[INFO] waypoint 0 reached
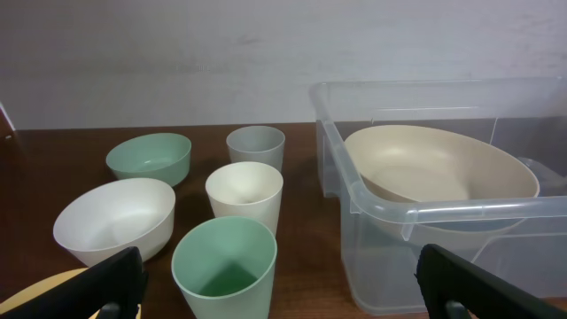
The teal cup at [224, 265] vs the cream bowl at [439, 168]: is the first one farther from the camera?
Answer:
No
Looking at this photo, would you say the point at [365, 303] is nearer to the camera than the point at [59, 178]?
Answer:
Yes
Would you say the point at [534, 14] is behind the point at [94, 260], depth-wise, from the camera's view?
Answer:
Yes
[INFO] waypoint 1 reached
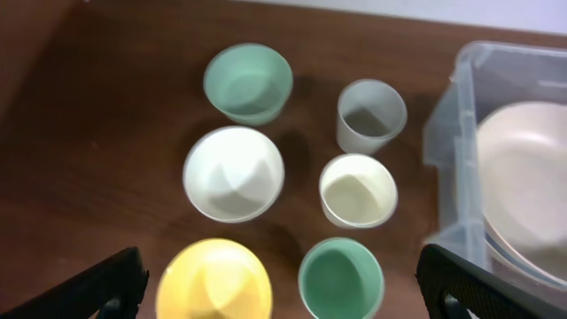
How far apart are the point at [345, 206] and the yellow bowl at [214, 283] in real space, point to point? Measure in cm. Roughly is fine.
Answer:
19 cm
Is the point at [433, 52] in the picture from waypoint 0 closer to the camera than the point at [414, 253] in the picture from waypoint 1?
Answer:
No
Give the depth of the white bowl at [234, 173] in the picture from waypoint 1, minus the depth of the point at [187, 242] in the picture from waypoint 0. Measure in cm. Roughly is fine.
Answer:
17 cm
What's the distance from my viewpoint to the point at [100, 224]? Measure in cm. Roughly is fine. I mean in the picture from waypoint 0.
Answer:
34 cm
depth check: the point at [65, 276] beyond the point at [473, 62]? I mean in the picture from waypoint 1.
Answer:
Yes
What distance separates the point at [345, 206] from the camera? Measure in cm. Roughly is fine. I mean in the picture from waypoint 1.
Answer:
37 cm
